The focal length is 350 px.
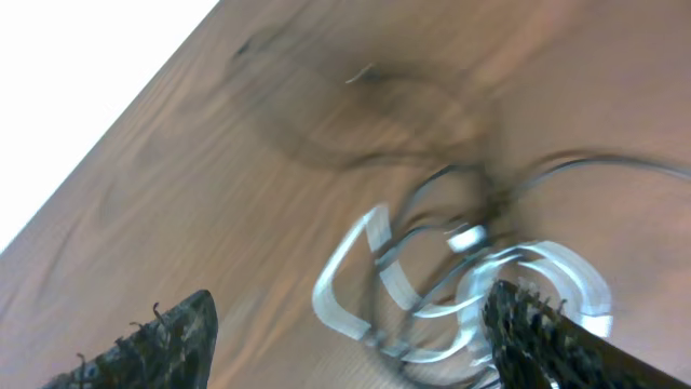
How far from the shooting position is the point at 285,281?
1.144 ft

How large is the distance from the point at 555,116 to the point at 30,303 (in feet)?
2.05

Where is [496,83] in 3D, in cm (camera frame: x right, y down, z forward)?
(14.4, -10.2, 32.6)

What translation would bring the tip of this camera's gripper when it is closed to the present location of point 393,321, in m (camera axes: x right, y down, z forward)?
(0.046, 0.080, 0.218)

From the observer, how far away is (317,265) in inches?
13.47

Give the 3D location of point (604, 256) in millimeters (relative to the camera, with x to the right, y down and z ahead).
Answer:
(209, 51, 277)

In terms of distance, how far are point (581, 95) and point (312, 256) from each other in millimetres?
284

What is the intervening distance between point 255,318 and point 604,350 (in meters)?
0.33

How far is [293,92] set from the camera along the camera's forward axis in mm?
389

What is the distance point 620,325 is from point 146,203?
0.48 meters

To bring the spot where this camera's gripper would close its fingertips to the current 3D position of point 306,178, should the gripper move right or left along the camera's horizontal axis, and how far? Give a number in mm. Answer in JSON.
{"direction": "left", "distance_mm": 37}

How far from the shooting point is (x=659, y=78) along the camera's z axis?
11.38 inches

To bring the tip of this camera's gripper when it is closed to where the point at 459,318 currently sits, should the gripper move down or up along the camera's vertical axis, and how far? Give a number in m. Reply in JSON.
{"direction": "down", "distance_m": 0.072}

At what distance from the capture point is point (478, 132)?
12.69 inches

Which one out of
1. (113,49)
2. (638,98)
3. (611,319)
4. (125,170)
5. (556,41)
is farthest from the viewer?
(125,170)

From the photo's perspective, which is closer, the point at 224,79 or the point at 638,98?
the point at 638,98

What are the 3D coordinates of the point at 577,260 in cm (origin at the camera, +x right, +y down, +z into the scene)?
(19.1, 5.5, 28.2)

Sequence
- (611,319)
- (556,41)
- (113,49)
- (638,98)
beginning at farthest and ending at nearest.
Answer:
1. (113,49)
2. (556,41)
3. (638,98)
4. (611,319)

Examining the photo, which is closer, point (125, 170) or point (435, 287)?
point (435, 287)

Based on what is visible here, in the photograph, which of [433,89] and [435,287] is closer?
[435,287]

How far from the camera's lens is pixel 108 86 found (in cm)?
41.4

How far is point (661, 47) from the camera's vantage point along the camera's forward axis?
0.962ft

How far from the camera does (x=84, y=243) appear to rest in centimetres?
42.8

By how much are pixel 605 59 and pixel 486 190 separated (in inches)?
6.05

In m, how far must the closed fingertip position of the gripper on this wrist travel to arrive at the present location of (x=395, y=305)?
0.23

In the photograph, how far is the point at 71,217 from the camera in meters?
0.44

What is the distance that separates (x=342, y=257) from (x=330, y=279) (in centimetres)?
2.4
